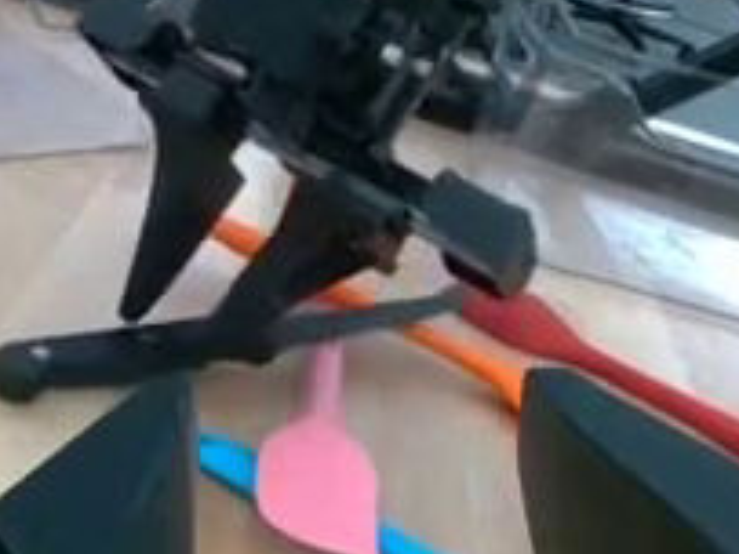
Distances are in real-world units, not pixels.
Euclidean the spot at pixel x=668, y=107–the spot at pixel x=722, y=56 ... 0.05 m.
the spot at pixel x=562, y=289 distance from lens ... 0.58 m.
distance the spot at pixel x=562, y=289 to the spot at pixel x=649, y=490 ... 0.51 m.
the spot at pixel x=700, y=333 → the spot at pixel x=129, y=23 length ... 0.33 m.
